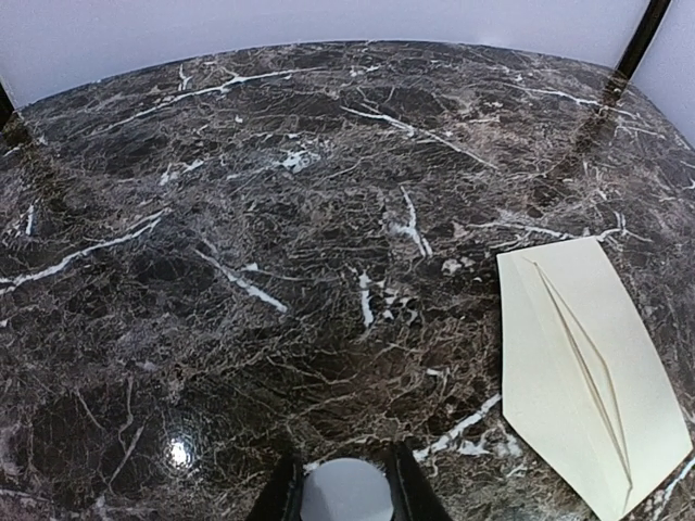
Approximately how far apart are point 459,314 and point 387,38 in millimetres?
455

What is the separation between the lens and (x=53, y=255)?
252mm

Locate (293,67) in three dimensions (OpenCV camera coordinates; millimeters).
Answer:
(-54, -234, 406)

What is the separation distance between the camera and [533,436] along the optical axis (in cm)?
19.9

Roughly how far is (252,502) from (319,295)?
13.9cm

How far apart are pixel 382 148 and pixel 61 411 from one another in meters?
0.339

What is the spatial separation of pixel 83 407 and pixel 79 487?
54 mm

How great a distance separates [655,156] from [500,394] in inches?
18.23

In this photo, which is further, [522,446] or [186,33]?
[186,33]

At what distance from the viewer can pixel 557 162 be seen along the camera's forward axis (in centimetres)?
34.7

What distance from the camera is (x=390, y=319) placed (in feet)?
0.796

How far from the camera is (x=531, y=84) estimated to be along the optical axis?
0.441 meters

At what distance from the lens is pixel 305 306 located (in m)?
0.244

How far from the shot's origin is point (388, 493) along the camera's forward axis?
0.080 metres

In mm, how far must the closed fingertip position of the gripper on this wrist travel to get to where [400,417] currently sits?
127

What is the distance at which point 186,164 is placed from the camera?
1.016 ft

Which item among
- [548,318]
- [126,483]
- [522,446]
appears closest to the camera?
[126,483]

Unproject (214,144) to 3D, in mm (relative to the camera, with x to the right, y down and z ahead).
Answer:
(-116, -110, 325)

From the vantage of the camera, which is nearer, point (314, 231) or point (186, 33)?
point (314, 231)

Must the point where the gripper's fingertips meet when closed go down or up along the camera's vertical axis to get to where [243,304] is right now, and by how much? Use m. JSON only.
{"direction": "up", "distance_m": 0.026}

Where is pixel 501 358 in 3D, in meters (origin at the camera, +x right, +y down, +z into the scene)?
(0.110, 0.066, 0.231)

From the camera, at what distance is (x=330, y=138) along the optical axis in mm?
335

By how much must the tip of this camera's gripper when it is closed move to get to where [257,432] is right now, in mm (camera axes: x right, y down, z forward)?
(-49, 45, 106)

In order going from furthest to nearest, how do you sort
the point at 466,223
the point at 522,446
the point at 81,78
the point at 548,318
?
1. the point at 81,78
2. the point at 466,223
3. the point at 548,318
4. the point at 522,446

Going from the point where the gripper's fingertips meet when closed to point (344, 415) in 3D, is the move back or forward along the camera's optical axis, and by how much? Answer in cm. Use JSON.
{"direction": "forward", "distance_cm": 11.5}

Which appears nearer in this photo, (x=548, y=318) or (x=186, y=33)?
(x=548, y=318)

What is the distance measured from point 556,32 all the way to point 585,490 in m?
0.709
